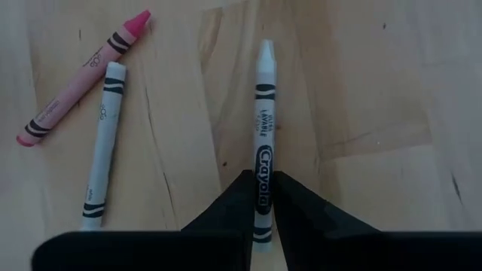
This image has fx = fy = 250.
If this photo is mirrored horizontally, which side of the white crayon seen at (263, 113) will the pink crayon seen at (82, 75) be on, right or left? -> Right.
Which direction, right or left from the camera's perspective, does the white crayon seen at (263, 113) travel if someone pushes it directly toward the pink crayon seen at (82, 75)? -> Left.
